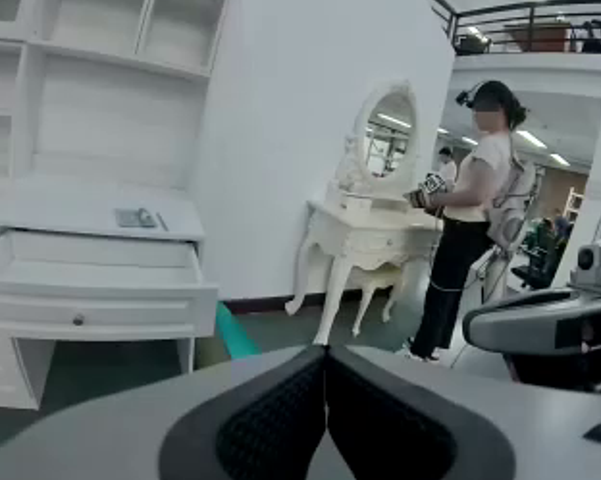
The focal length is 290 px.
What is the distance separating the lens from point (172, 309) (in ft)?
2.090

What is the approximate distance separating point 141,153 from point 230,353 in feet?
3.365

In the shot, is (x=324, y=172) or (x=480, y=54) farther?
(x=480, y=54)

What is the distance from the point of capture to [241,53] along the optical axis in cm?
121.3

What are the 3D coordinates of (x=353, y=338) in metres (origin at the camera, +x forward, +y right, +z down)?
(1.758, 0.319, 0.611)

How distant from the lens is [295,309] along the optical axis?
1.909m

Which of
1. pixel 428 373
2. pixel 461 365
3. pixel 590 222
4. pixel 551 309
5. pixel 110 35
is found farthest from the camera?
pixel 590 222

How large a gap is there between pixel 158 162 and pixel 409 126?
63.53 inches

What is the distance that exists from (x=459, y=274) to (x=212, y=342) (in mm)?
1268

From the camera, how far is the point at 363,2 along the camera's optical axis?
134.3 cm

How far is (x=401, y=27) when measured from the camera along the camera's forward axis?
1519 mm

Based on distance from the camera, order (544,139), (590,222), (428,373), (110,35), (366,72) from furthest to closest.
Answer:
1. (544,139)
2. (590,222)
3. (366,72)
4. (110,35)
5. (428,373)

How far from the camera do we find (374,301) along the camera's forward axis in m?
2.205

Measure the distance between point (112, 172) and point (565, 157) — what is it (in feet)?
23.333

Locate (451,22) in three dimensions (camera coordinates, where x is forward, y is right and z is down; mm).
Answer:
(3276, 2237, -3211)

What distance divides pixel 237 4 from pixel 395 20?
1032mm

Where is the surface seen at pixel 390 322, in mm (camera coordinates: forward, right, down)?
(1987, 623, 595)

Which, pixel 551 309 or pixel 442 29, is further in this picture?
pixel 442 29

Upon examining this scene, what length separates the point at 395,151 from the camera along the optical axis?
6.271 ft

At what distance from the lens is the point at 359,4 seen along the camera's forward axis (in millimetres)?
1339

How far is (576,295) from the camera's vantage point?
0.529ft

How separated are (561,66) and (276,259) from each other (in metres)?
3.485

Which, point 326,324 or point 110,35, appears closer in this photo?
point 110,35
